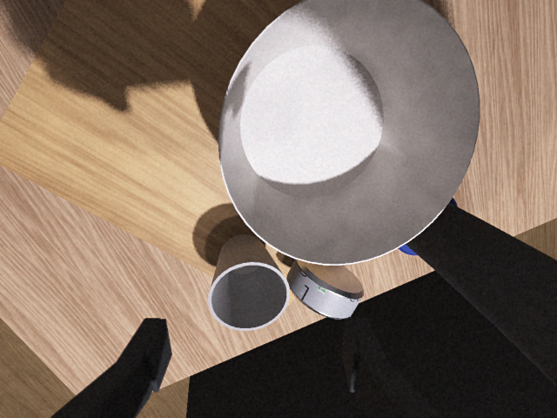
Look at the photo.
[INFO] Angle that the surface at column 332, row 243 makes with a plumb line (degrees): 9
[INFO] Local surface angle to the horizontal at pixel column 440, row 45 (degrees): 82
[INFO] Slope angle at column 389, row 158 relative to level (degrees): 76
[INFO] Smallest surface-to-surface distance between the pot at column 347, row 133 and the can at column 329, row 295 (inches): 1.8
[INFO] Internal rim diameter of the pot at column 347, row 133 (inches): 7.9
